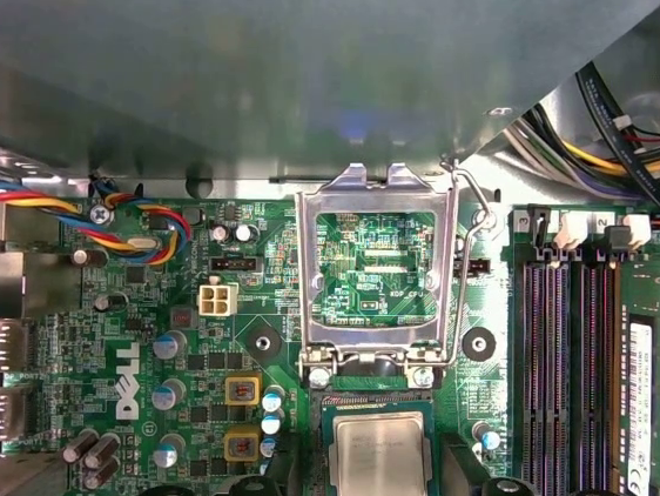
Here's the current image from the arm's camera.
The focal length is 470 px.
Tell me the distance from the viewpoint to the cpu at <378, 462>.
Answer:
151 mm
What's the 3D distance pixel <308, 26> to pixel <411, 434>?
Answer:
131 mm
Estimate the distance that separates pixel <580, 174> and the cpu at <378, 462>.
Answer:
118 mm
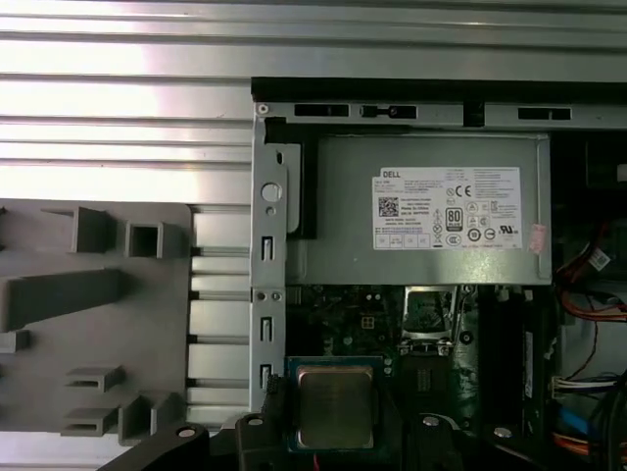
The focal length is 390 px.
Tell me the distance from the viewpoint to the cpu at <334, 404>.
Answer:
146 mm
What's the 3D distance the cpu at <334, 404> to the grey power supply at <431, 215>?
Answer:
106 mm
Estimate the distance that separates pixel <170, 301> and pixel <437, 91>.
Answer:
278 mm
